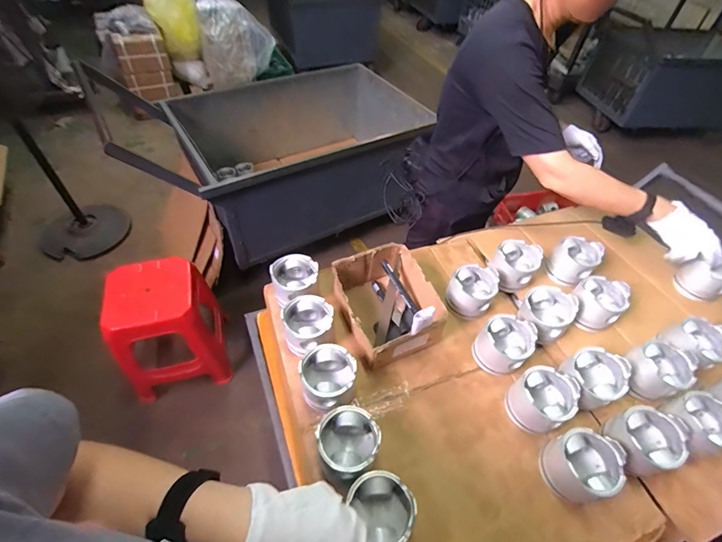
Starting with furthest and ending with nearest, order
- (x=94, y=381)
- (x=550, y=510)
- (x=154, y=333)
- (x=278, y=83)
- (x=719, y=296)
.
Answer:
1. (x=278, y=83)
2. (x=94, y=381)
3. (x=154, y=333)
4. (x=719, y=296)
5. (x=550, y=510)

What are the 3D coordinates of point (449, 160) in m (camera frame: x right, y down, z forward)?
(0.244, -0.303, 1.025)

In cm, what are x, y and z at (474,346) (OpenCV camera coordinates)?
(22.0, 14.6, 72.1)

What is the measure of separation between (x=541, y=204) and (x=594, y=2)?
1436 mm

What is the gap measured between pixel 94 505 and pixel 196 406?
4.555 feet

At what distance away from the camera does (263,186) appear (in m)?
1.545

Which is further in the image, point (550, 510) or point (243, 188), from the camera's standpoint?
point (243, 188)

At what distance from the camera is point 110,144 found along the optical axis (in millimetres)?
1073

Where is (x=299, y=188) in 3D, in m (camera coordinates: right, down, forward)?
(-0.259, -0.346, 1.572)

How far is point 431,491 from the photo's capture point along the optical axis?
57.1 cm

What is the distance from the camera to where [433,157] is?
106.2 cm

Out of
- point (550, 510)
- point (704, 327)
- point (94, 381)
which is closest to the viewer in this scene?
point (550, 510)

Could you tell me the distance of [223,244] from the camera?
1.657 metres

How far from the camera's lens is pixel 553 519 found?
1.862 feet

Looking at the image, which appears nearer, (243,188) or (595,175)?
(595,175)

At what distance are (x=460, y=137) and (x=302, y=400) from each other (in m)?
0.740

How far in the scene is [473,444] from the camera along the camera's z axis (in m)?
0.616

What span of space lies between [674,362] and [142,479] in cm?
83.3

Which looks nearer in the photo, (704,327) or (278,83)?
(704,327)

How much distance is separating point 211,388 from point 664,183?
179.1 cm

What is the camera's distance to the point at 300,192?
1.582 meters

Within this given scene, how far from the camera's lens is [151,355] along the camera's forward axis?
1.534m

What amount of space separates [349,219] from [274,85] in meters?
0.941
